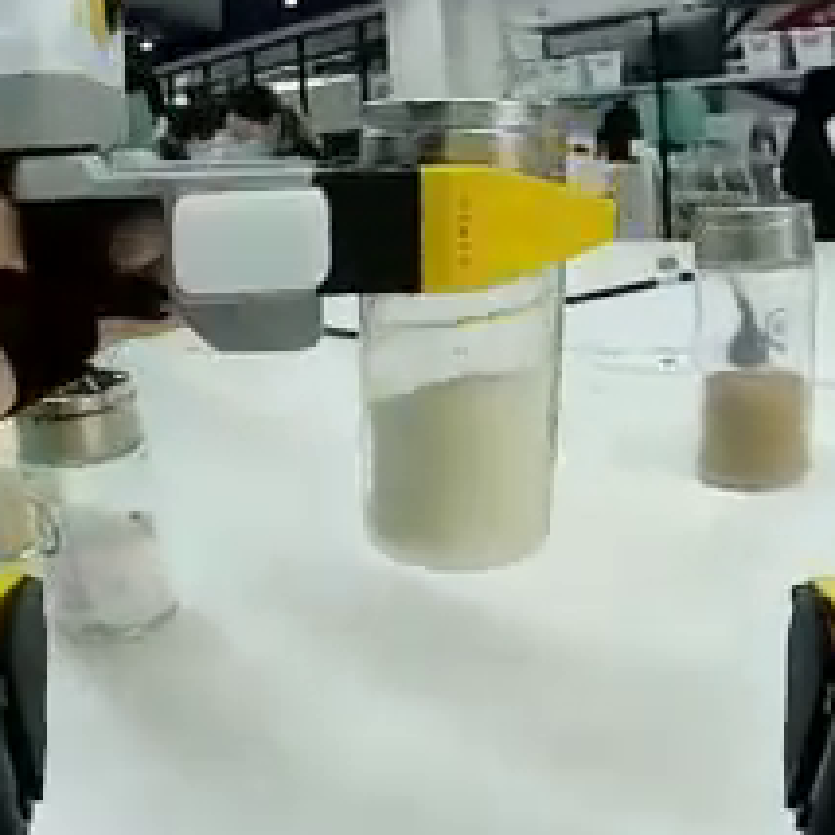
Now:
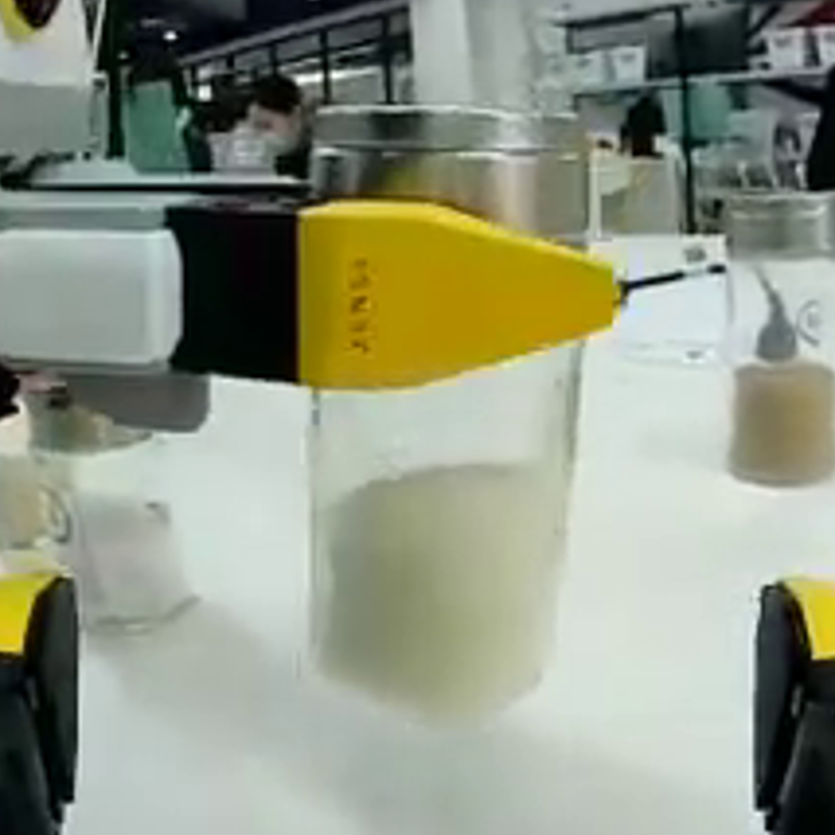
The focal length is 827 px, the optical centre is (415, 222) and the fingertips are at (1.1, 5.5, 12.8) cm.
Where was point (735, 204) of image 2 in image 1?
[705, 215]
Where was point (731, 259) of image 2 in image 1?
[701, 268]
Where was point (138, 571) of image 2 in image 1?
[122, 580]
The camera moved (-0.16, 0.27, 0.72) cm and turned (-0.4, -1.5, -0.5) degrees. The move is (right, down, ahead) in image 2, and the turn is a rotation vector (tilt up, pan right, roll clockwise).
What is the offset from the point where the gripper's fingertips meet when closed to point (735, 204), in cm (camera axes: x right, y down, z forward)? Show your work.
In image 1: (705, 215)
Lens distortion: too large to triangulate
Depth ≈ 32.7 cm
Right of the camera ≈ 13.3 cm
Down from the camera ≈ -0.7 cm
Offset = (right, down, depth) − fingertips = (13.3, -0.7, 32.7) − (1.1, 5.5, 12.8) = (12.2, -6.2, 19.9) cm
Between the fingers? no
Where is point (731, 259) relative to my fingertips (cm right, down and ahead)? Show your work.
In image 1: (701, 268)
Lens distortion: small
With the camera's turn undone = (701, 268) rotated by (0.4, 1.5, 0.5) degrees = (725, 265)
Shift in x = 725 − 731 = -6 px, too small to triangulate
Depth ≈ 33.1 cm
Right of the camera ≈ 13.3 cm
Down from the camera ≈ 1.6 cm
Offset = (right, down, depth) − fingertips = (13.3, 1.6, 33.1) − (1.1, 5.5, 12.8) = (12.2, -3.9, 20.3) cm
Between the fingers? no
